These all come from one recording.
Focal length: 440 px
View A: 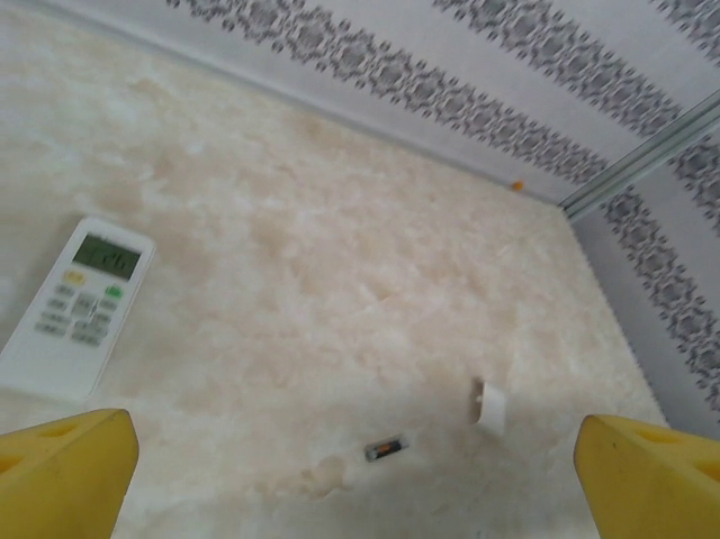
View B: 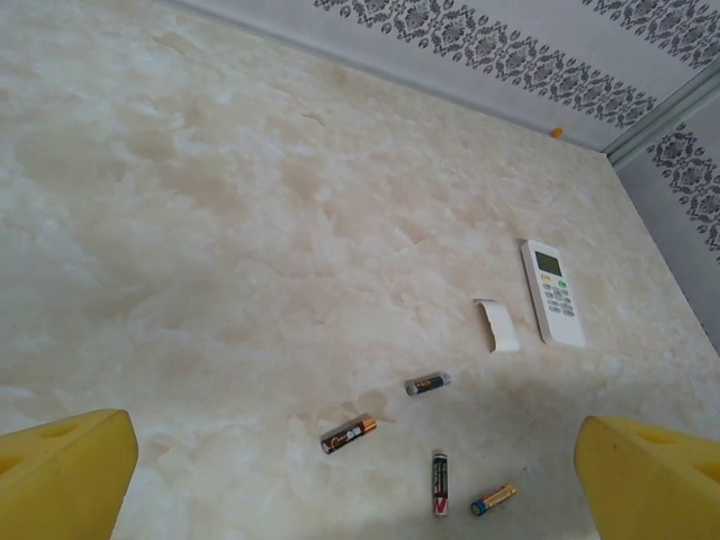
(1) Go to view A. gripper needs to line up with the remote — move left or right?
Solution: Left.
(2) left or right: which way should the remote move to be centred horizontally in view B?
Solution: Left.
